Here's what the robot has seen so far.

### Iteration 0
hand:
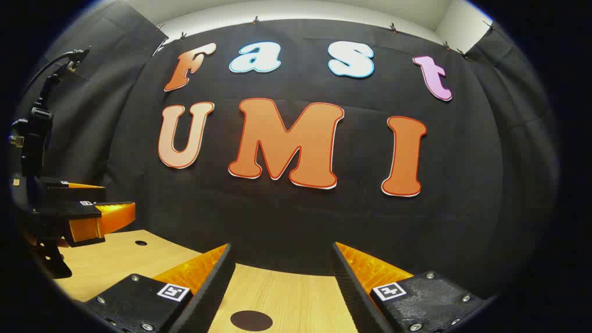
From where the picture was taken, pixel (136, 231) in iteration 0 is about 53.7 centimetres away.

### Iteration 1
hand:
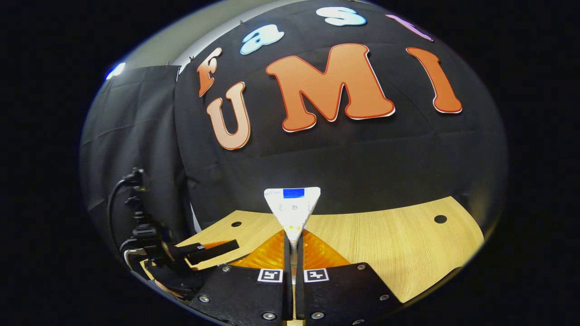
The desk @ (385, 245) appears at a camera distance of 27.3 centimetres.
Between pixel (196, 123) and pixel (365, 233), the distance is 93.6 centimetres.
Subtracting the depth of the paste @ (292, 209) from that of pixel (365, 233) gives 22.5 centimetres.

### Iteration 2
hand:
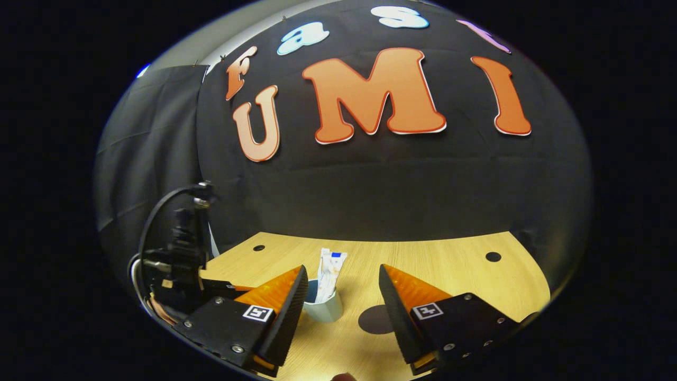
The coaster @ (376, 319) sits 23.6 centimetres from the camera.
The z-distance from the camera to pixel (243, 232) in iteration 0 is 56.4 centimetres.

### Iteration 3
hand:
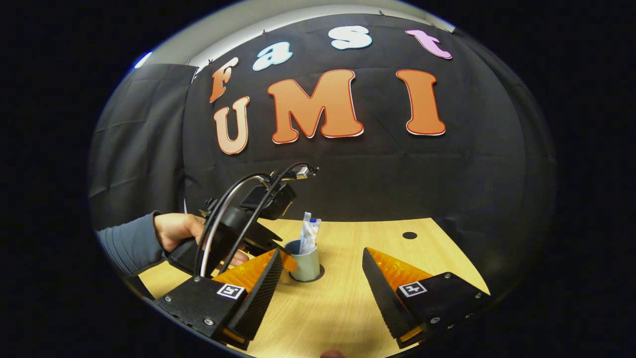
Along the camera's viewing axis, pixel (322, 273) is 33.3 centimetres out.
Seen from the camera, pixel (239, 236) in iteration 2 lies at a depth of 70.0 centimetres.
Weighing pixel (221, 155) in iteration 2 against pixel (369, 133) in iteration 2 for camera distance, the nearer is pixel (369, 133) in iteration 2.
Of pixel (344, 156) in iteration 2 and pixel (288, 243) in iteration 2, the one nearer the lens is pixel (344, 156) in iteration 2.
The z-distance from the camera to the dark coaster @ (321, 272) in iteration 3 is 33.6 centimetres.
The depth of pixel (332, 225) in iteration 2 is 56.8 centimetres.
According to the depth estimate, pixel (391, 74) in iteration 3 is 37.8 centimetres from the camera.
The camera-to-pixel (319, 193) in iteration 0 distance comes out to 55.5 centimetres.
